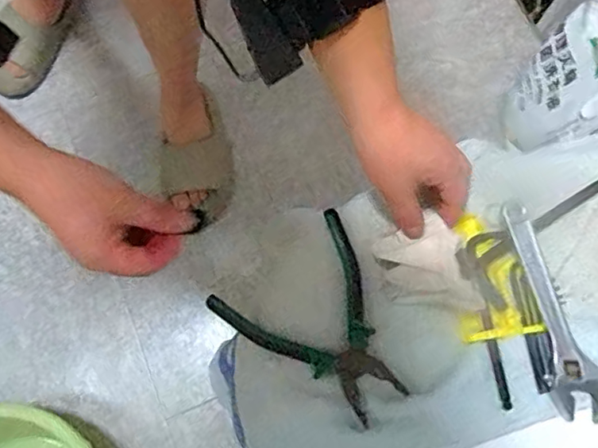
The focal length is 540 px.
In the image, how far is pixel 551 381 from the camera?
18.43 inches

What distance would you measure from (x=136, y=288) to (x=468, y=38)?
0.753 m

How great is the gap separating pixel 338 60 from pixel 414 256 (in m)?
0.177

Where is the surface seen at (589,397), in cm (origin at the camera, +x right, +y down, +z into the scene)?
(24.8, 14.8, 46.9)

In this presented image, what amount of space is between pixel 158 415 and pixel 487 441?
0.549 m

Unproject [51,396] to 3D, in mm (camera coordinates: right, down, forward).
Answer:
(-383, 267, 844)

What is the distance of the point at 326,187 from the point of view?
947mm

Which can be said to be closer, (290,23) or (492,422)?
(290,23)

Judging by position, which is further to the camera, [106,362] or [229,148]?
[229,148]

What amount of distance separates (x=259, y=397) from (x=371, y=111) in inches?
10.65

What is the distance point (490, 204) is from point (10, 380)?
0.753m

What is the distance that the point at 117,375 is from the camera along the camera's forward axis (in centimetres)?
86.9

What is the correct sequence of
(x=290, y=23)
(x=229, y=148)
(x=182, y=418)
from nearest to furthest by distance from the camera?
(x=290, y=23) → (x=182, y=418) → (x=229, y=148)

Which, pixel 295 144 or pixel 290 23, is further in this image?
pixel 295 144

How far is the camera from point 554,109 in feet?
2.707

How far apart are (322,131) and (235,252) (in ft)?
0.865

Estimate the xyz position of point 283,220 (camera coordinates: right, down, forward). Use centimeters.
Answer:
(-2.7, -0.6, 93.2)

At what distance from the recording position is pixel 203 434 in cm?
84.3

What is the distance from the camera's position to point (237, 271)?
918mm

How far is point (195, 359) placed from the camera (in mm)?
873

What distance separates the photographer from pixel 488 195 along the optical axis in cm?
53.3

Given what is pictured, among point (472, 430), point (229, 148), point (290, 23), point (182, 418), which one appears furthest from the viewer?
point (229, 148)

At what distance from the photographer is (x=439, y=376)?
48.1cm
